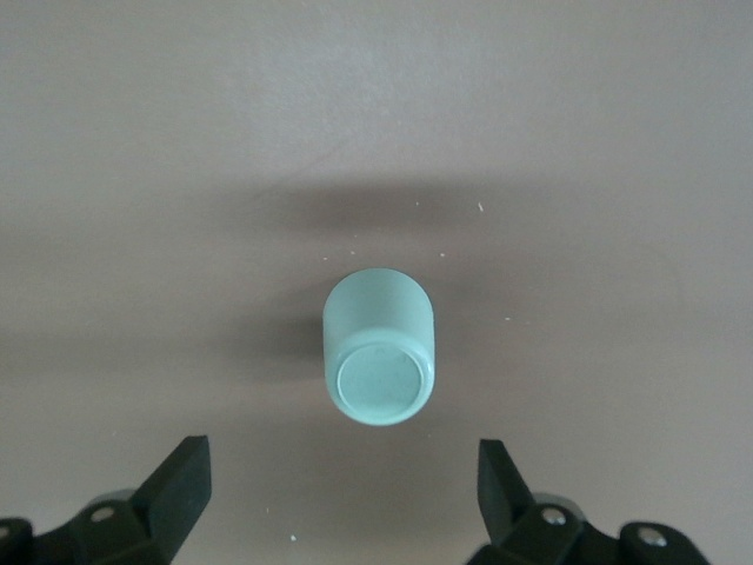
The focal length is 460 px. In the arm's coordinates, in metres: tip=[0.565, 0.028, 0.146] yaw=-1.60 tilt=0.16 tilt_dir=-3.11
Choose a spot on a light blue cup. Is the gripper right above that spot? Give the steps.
Light blue cup: at (378, 308)
Spot straight below the gripper: (355, 366)
Error right in the image ~ 0.012 m
Error up in the image ~ 0.020 m
Image right, in the arm's axes = (cos(yaw), sin(yaw)) = (cos(-1.60), sin(-1.60)) = (-0.029, -1.000)
Image up, in the arm's axes = (-sin(yaw), cos(yaw)) = (1.000, -0.029)
Move = error right * image right + error up * image up = 0.012 * (-0.029, -1.000) + 0.020 * (1.000, -0.029) = (0.020, -0.013) m
Goal = tip + move = (0.565, 0.028) + (0.020, -0.013) = (0.585, 0.015) m
Length of the move = sqrt(0.020**2 + (-0.013)**2) = 0.024 m
Lined up (within 0.02 m)? 0.024 >= 0.02, so no
